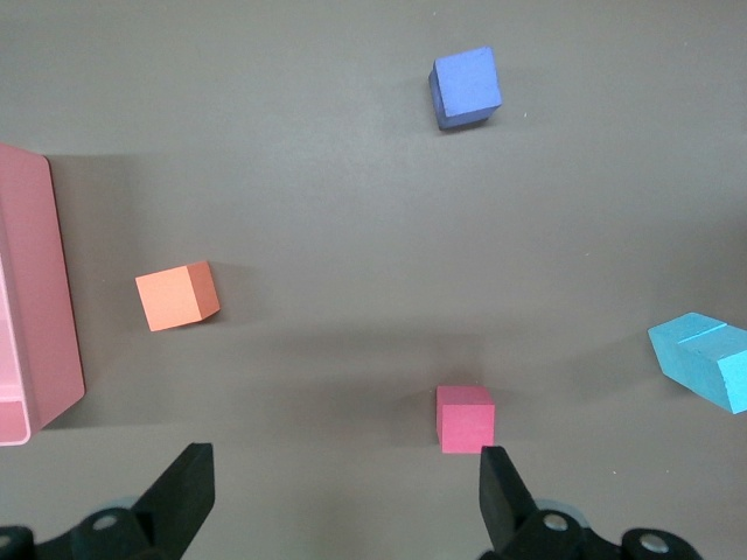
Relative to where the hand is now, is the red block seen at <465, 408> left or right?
right
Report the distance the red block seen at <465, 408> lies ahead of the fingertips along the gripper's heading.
334 millimeters
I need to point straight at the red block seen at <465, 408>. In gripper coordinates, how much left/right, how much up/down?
right 108 millimeters and down 106 millimeters
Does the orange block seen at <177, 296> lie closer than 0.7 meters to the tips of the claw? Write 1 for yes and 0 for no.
1
